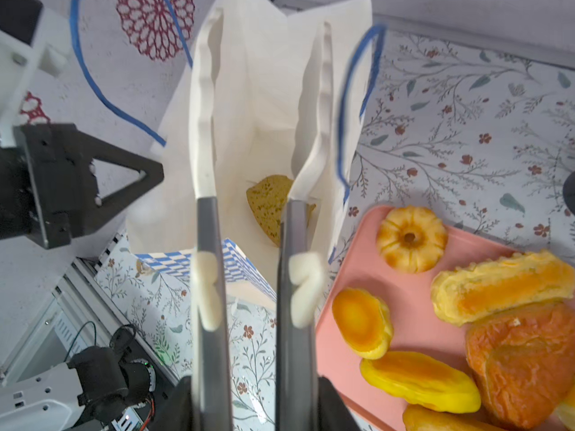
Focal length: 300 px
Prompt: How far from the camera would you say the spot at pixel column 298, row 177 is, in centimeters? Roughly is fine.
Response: 10 centimetres

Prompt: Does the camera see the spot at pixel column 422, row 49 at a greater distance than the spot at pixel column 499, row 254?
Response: Yes

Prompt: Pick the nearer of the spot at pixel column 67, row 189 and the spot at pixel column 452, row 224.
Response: The spot at pixel column 67, row 189

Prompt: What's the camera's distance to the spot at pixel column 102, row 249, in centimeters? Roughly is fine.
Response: 67 centimetres

